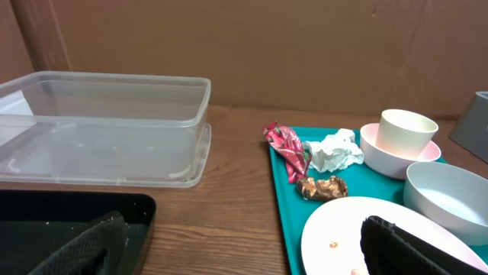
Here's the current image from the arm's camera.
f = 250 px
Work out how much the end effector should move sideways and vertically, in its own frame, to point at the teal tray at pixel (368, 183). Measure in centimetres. Aligning the claw with the teal tray at pixel (368, 183) in the gripper's frame takes 19 cm right and 16 cm down.
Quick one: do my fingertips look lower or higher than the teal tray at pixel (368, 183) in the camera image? The fingertips are lower in the camera image.
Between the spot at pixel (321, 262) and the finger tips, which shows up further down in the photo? The spot at pixel (321, 262) is further down in the photo.
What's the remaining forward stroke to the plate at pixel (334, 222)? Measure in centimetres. Close to 15 cm.
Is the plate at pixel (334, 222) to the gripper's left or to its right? Right, that's it.
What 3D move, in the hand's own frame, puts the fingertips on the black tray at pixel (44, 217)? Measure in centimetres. The TCP reaches the black tray at pixel (44, 217) after a tool-frame translation of 23 cm left, 14 cm down and 14 cm forward.
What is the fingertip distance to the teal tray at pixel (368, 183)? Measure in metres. 0.35 m away.
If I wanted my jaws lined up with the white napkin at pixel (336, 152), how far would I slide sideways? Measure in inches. For the white napkin at pixel (336, 152): 6 in right.
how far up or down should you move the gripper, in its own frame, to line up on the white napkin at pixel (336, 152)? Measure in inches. The gripper's vertical error to the white napkin at pixel (336, 152), expressed in its own frame, is 4 in down.
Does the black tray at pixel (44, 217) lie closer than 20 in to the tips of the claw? yes
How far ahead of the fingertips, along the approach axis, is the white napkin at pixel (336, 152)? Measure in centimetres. Still 26 cm.
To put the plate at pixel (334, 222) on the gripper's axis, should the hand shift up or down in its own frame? In the gripper frame, pointing straight at the plate at pixel (334, 222) requires the gripper to move down.
